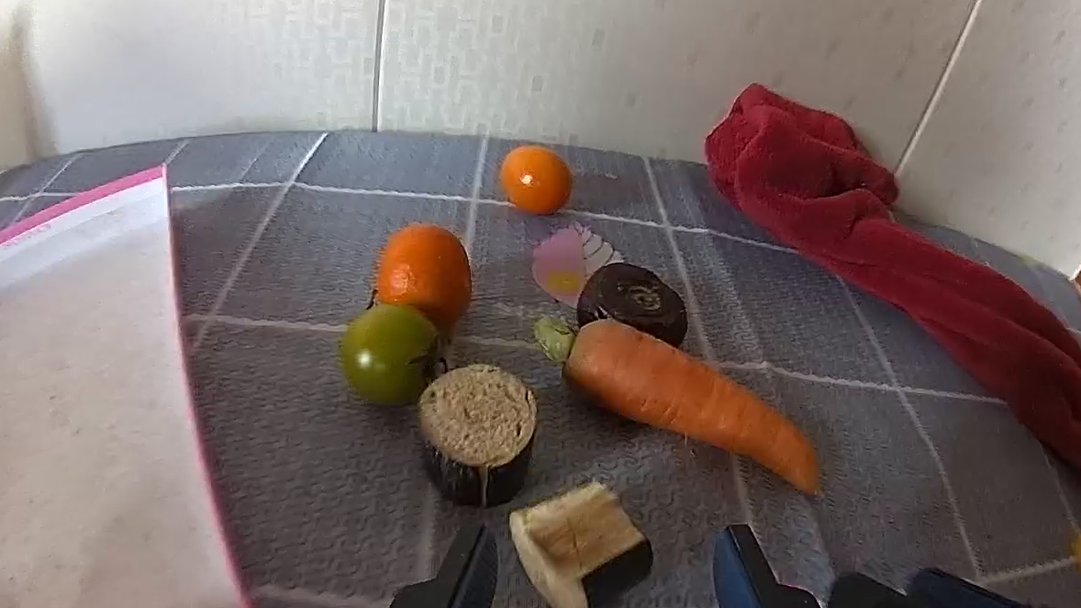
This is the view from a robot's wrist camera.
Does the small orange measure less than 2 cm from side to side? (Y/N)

N.

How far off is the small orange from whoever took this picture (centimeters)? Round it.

Around 26 cm.

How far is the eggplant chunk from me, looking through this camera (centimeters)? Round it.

Around 16 cm.

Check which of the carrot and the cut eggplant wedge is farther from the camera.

The carrot.

